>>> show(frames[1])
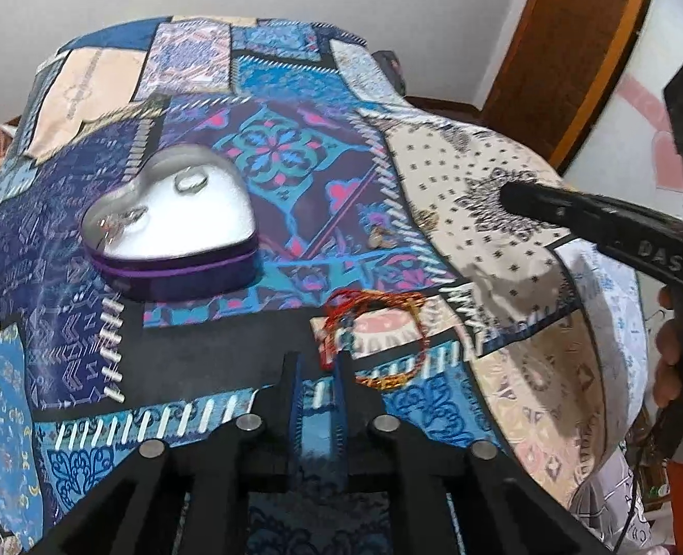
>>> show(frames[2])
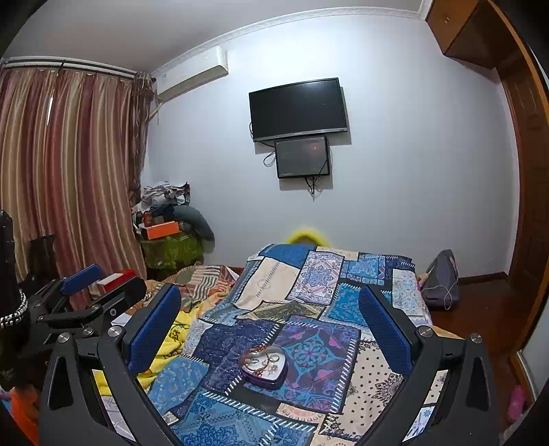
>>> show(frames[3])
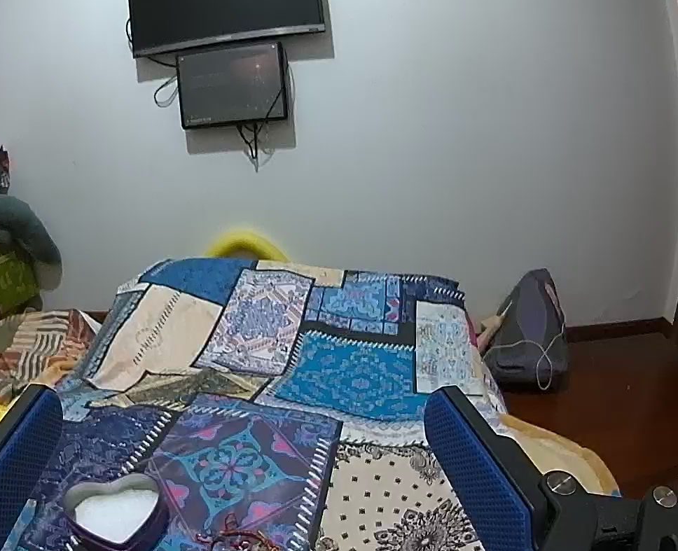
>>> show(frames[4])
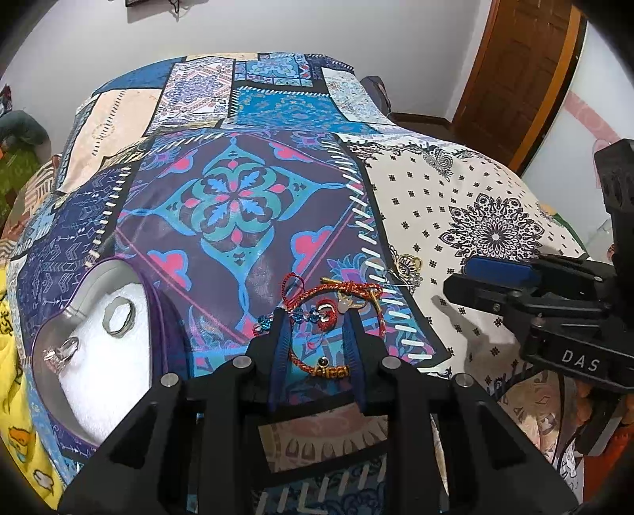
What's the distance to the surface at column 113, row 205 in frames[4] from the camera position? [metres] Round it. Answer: 0.14 m
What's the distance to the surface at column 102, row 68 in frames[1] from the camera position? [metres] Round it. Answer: 0.35 m
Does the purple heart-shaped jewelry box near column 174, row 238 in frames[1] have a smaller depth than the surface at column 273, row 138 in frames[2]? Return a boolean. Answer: true
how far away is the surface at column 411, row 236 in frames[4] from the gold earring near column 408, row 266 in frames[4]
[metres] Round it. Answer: 0.03 m
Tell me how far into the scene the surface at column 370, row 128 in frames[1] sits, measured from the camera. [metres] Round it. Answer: 0.28 m
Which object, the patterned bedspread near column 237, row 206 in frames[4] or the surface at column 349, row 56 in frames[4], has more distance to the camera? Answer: the surface at column 349, row 56 in frames[4]
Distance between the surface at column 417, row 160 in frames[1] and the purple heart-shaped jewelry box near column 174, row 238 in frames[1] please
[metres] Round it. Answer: 0.23 m
